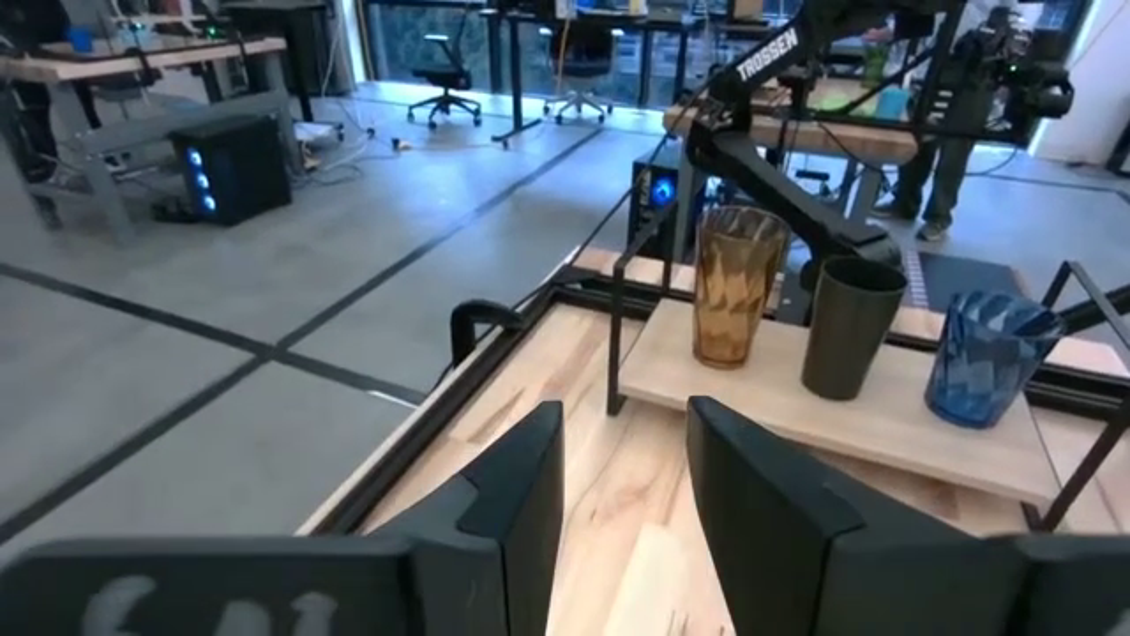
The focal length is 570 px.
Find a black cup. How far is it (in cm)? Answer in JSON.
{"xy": [866, 302], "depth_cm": 52.0}
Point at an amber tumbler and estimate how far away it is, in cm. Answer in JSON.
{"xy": [744, 235], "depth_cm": 59.5}
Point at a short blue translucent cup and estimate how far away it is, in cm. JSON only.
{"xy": [1001, 333], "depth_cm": 50.5}
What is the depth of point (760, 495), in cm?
7.3
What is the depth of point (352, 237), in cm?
308.5
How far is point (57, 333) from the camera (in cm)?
226.3
